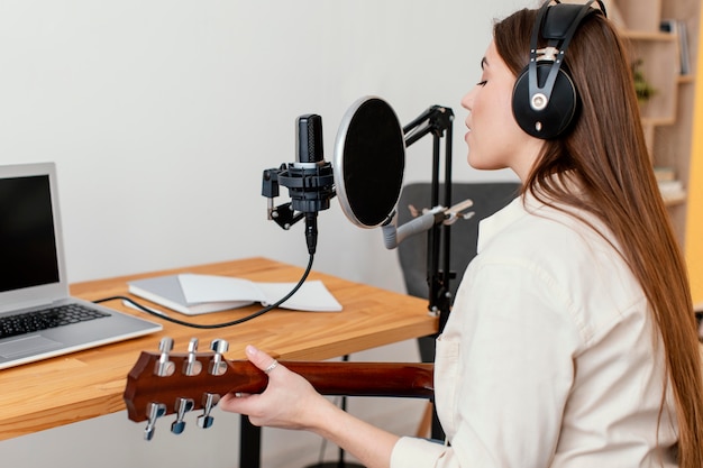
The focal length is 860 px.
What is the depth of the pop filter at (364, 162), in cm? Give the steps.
Edges: (371, 96), (366, 228)
True size ≈ 18.4 cm
Size in the image = sqrt((371 - 366)^2 + (228 - 96)^2) = 132 px
Distance = focal length * true size / size in the image = 860 * 18.4 / 132 = 119.9 cm
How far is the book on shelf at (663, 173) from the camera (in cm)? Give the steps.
Edges: (654, 174), (676, 174)
True size ≈ 9.8 cm
Size in the image = 676 - 654 = 22 px
Distance = focal length * true size / size in the image = 860 * 9.8 / 22 = 383.1 cm
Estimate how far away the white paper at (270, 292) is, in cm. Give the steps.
Edges: (182, 289), (334, 297)
True size ≈ 29.3 cm
Size in the image = sqrt((334 - 182)^2 + (297 - 289)^2) = 152 px
Distance = focal length * true size / size in the image = 860 * 29.3 / 152 = 165.8 cm
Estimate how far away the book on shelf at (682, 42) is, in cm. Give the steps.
Edges: (663, 20), (688, 74)
True size ≈ 26.7 cm
Size in the image = sqrt((688 - 663)^2 + (74 - 20)^2) = 60 px
Distance = focal length * true size / size in the image = 860 * 26.7 / 60 = 382.7 cm
